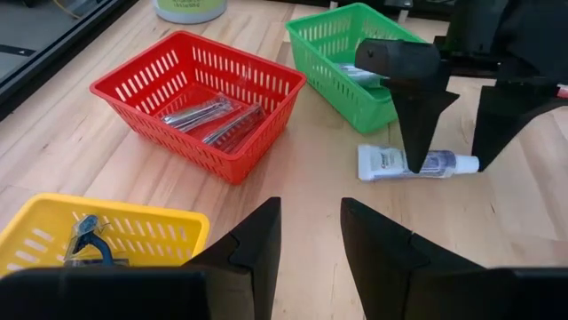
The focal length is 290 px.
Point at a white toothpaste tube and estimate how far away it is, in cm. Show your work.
Pixel: (383, 164)
Endpoints: (358, 163), (478, 163)
Span in pixels = 478 - 358 = 120 px
Real span ≈ 10.2 cm
Distance = focal length × real span / span in pixels = 290 × 10.2 / 120 = 24.6 cm
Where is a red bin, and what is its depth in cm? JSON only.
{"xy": [190, 68], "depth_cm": 31.0}
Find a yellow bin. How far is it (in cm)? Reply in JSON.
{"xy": [154, 236], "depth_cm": 18.5}
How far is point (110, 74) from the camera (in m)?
0.244
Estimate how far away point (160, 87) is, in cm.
29.1
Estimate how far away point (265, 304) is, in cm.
7.8
